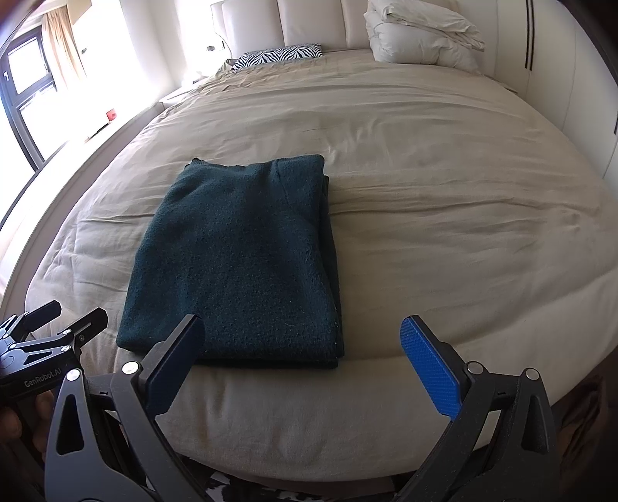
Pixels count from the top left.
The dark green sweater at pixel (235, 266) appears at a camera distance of 22.3 centimeters.
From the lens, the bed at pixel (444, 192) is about 27.0 centimeters away.
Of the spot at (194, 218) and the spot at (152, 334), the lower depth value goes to the spot at (152, 334).
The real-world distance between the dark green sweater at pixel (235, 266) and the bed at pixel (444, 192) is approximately 27.0 centimeters.
